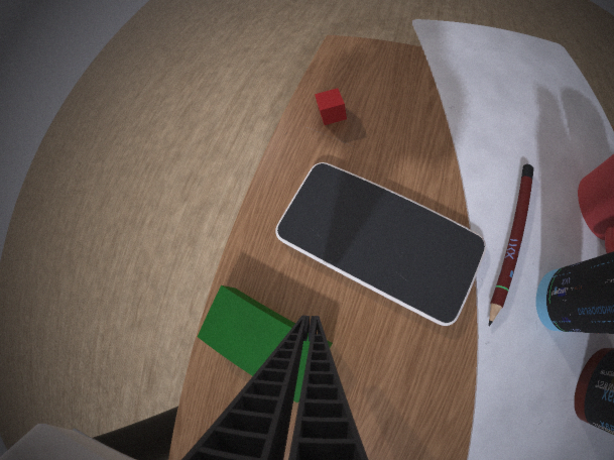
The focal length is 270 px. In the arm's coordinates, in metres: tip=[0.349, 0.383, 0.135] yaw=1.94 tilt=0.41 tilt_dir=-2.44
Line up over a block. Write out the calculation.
Block: pixel (247, 332)
Where the gripper would land: (322, 317)
Offset right in the image ≈ -0.048 m
Offset up in the image ≈ -0.013 m
Image right, in the arm's axes = (cos(yaw), sin(yaw)) = (cos(1.94), sin(1.94)) = (-0.361, 0.933)
Image up, in the arm's axes = (-sin(yaw), cos(yaw)) = (-0.933, -0.361)
Move = offset right * image right + offset up * image up = -0.048 * (-0.361, 0.933) + (-0.013) * (-0.933, -0.361) = (0.029, -0.040) m
Goal = tip + move = (0.349, 0.383) + (0.029, -0.040) = (0.378, 0.343) m
Length of the move = sqrt(0.029^2 + (-0.040)^2) = 0.049 m
Lined up before the move (within 0.02 m)? 0.049 >= 0.02, so no
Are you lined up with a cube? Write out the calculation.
Cube: pixel (331, 106)
Where the gripper would land: (322, 317)
Offset right in the image ≈ 0.007 m
Offset up in the image ≈ 0.166 m
Image right, in the arm's axes = (cos(yaw), sin(yaw)) = (cos(1.94), sin(1.94)) = (-0.361, 0.933)
Image up, in the arm's axes = (-sin(yaw), cos(yaw)) = (-0.933, -0.361)
Move = offset right * image right + offset up * image up = 0.007 * (-0.361, 0.933) + 0.166 * (-0.933, -0.361) = (-0.157, -0.053) m
Goal = tip + move = (0.349, 0.383) + (-0.157, -0.053) = (0.192, 0.330) m
Length of the move = sqrt((-0.157)^2 + (-0.053)^2) = 0.166 m
Lined up (within 0.02 m)? 0.166 >= 0.02, so no
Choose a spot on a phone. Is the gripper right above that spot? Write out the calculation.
Phone: pixel (383, 241)
Where the gripper would land: (322, 317)
Offset right in the image ≈ 0.044 m
Offset up in the image ≈ 0.052 m
Image right, in the arm's axes = (cos(yaw), sin(yaw)) = (cos(1.94), sin(1.94)) = (-0.361, 0.933)
Image up, in the arm's axes = (-sin(yaw), cos(yaw)) = (-0.933, -0.361)
Move = offset right * image right + offset up * image up = 0.044 * (-0.361, 0.933) + 0.052 * (-0.933, -0.361) = (-0.064, 0.022) m
Goal = tip + move = (0.349, 0.383) + (-0.064, 0.022) = (0.285, 0.405) m
Length of the move = sqrt((-0.064)^2 + 0.022^2) = 0.068 m
Lined up (within 0.02 m)? 0.068 >= 0.02, so no
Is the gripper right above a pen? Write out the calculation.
Pen: pixel (513, 243)
Where the gripper would land: (322, 317)
Offset right in the image ≈ 0.143 m
Offset up in the image ≈ 0.049 m
Image right, in the arm's axes = (cos(yaw), sin(yaw)) = (cos(1.94), sin(1.94)) = (-0.361, 0.933)
Image up, in the arm's axes = (-sin(yaw), cos(yaw)) = (-0.933, -0.361)
Move = offset right * image right + offset up * image up = 0.143 * (-0.361, 0.933) + 0.049 * (-0.933, -0.361) = (-0.097, 0.116) m
Goal = tip + move = (0.349, 0.383) + (-0.097, 0.116) = (0.252, 0.499) m
Length of the move = sqrt((-0.097)^2 + 0.116^2) = 0.151 m
Lined up (within 0.02 m)? 0.151 >= 0.02, so no
